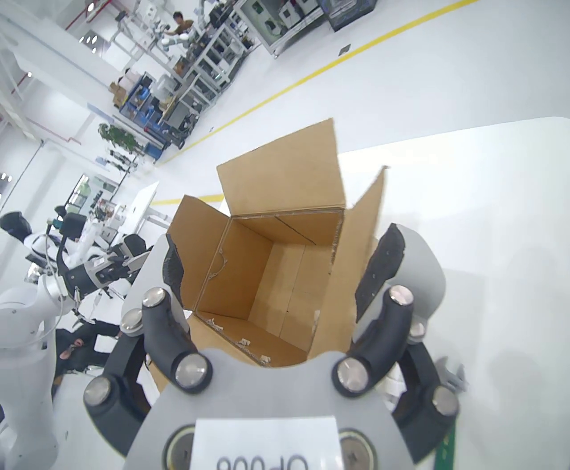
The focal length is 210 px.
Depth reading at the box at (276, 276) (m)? roughly 0.527 m
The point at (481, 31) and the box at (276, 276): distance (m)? roughly 1.969 m
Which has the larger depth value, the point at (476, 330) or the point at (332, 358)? the point at (476, 330)
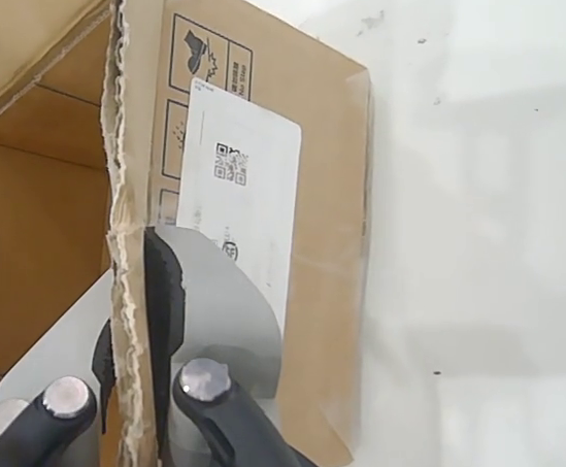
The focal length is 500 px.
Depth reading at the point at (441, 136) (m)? roughly 0.305 m
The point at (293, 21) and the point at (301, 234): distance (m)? roughly 0.215 m
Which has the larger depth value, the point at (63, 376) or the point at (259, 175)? the point at (259, 175)
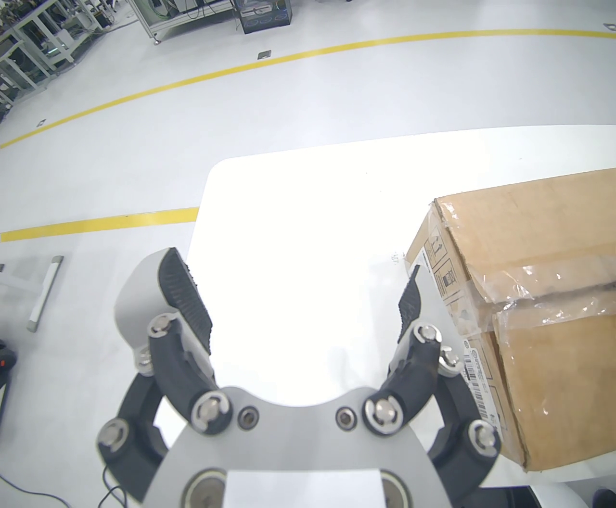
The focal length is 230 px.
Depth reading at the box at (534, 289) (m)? roughly 0.185 m
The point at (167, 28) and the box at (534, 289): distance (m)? roughly 4.229 m
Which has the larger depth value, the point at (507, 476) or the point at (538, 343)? the point at (507, 476)
